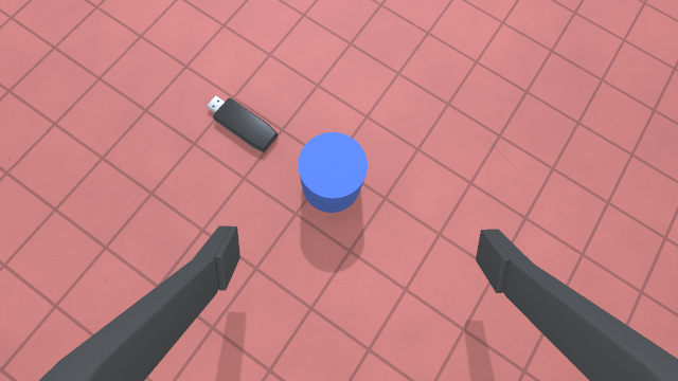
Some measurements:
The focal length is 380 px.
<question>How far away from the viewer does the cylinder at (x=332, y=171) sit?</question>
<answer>Maybe 15.9 cm.</answer>
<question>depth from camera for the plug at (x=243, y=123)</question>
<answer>Its depth is about 19.0 cm.</answer>
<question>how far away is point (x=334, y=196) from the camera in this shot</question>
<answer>Depth: 15.7 cm.</answer>
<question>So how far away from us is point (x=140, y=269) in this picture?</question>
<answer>17.6 cm from the camera.</answer>
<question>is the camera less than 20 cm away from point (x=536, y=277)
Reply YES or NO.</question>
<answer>YES</answer>
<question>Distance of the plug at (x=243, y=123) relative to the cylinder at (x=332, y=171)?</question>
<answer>Roughly 6.1 cm.</answer>
